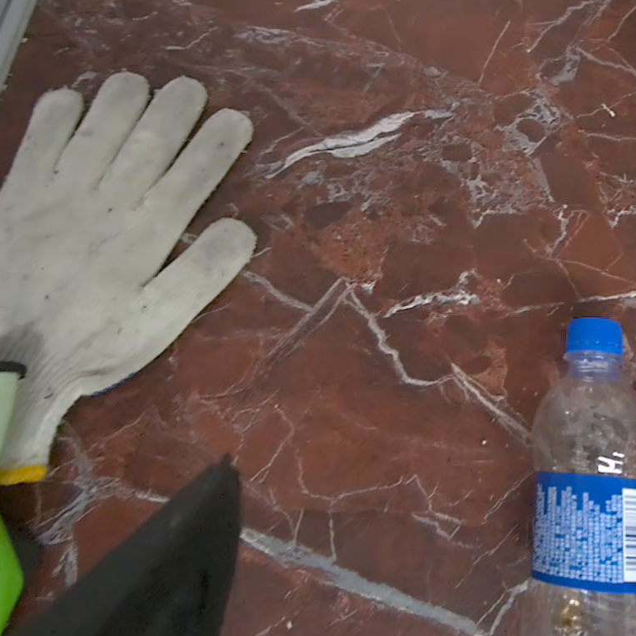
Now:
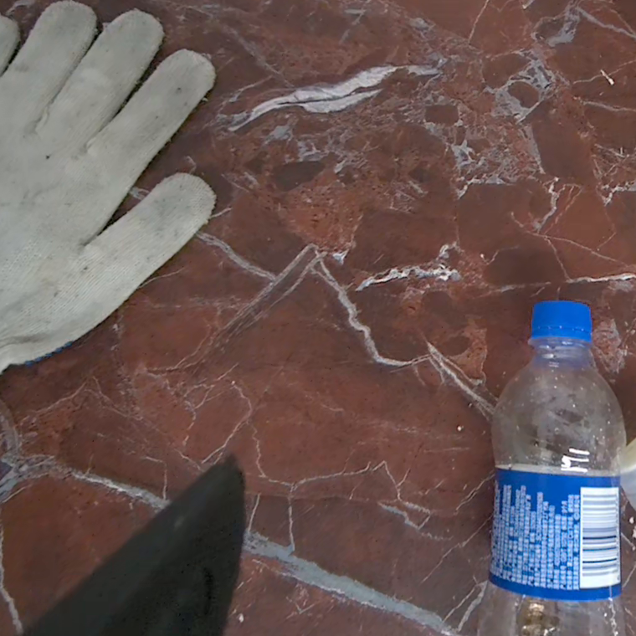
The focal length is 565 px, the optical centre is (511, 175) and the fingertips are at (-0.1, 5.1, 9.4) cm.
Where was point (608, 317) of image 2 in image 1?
[621, 332]
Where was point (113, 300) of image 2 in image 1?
[169, 334]
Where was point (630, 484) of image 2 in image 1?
out of view
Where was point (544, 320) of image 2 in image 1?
[580, 336]
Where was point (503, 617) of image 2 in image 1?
[537, 618]
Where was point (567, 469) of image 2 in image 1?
[606, 471]
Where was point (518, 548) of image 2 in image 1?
[565, 545]
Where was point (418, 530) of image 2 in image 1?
[449, 540]
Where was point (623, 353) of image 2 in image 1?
out of view
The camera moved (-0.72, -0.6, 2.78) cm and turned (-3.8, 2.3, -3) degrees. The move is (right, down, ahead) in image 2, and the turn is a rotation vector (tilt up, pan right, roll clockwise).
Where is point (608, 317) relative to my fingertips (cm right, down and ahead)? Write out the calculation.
In image 1: (621, 332)
Lens distortion: small
With the camera's turn undone = (621, 332) rotated by (3.8, -2.3, 3) degrees = (589, 296)
Shift in y = 296 - 317 = -21 px
Pixels from centre = 296 - 175 = 121 px
Depth = (focal length · move down - pixels from centre · move ahead) / shift = (565 · (-0.6) - 121 · 2.78) / (-21) = (-339 - 336.38) / (-21) = -675.38 / (-21) = 32.2 cm
Right of the camera ≈ 5.6 cm
Down from the camera ≈ 7.6 cm
From the fingertips = (right, down, depth) - fingertips = (5.6, 7.6, 32.2) - (-0.1, 5.1, 9.4) = (5.7, 2.5, 22.8) cm
Would the fingertips close on that exact spot? no
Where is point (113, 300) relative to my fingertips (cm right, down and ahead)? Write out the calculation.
In image 1: (169, 334)
Lens distortion: small
With the camera's turn undone = (169, 334) rotated by (3.8, -2.3, 3) degrees = (136, 279)
Shift in x = 136 - 113 = 23 px
Pixels from centre = 136 - 511 = -375 px
Depth = (focal length · move right - pixels from centre · move ahead) / shift = (565 · (-0.72) - (-375) · 2.78) / 23 = (-406.8 - (-1042.5)) / 23 = 635.7 / 23 = 27.6 cm
Right of the camera ≈ -19.5 cm
Down from the camera ≈ 5.7 cm
From the fingertips = (right, down, depth) - fingertips = (-19.5, 5.7, 27.6) - (-0.1, 5.1, 9.4) = (-19.4, 0.6, 18.2) cm
Would the fingertips close on that exact spot? no
